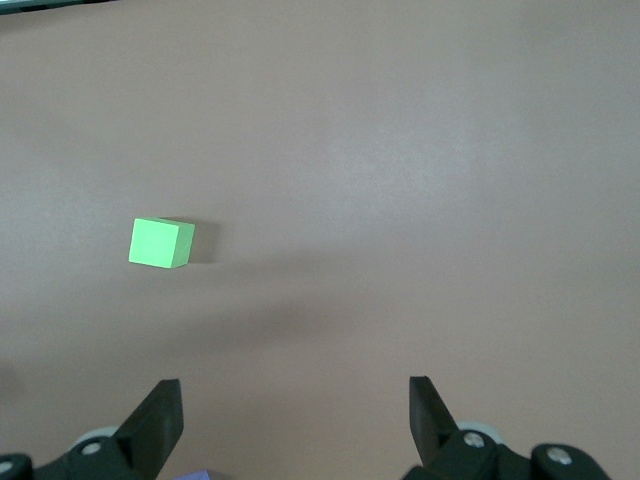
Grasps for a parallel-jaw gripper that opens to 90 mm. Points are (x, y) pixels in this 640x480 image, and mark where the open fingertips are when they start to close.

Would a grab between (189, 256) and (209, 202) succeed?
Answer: No

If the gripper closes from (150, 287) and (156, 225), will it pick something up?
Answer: No

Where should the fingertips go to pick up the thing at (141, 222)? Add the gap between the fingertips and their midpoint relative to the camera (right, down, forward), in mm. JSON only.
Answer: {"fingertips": [[163, 273], [165, 210]], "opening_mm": 87, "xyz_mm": [-217, 1, 529]}

